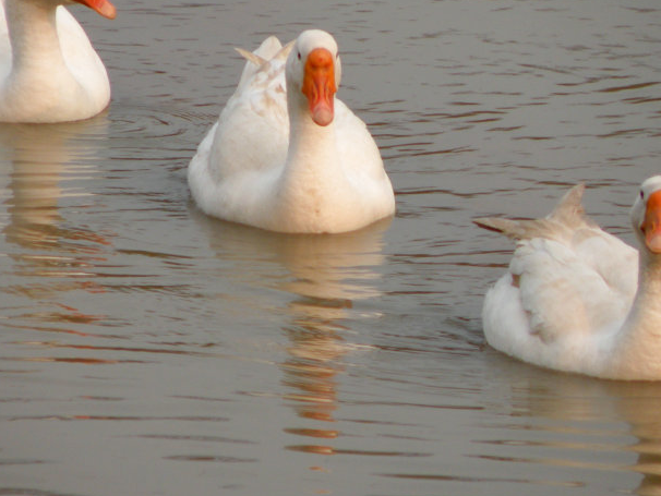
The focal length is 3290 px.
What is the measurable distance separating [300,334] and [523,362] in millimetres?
1065

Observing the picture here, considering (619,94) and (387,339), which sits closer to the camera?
(387,339)

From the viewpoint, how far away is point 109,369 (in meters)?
12.8

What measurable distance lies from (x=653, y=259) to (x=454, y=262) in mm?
3487

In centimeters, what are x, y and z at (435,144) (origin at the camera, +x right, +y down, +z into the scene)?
(63, -62, 1984)

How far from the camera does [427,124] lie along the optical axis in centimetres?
2056

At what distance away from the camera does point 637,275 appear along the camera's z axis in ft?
45.9

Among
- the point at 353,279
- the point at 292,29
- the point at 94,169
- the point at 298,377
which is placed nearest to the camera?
the point at 298,377

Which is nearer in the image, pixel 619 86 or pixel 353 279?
pixel 353 279

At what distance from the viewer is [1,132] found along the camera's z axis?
68.2 feet

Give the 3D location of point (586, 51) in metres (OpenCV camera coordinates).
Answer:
(1.80, -1.38, 23.10)

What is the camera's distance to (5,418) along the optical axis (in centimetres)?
1163

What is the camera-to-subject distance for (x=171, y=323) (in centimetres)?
1410

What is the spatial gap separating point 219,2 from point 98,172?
6281 mm

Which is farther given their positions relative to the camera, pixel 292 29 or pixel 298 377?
pixel 292 29

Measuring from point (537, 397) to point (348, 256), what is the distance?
388 cm

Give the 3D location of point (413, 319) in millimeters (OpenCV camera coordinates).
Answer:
(368, 317, 14508)

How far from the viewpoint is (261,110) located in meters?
18.1

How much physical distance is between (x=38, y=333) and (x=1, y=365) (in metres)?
0.92

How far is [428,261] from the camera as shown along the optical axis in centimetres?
1622

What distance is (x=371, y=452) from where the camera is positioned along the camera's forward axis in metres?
11.4

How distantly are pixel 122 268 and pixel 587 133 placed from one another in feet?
17.0

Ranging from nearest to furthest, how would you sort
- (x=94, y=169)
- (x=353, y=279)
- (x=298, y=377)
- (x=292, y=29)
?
(x=298, y=377) → (x=353, y=279) → (x=94, y=169) → (x=292, y=29)
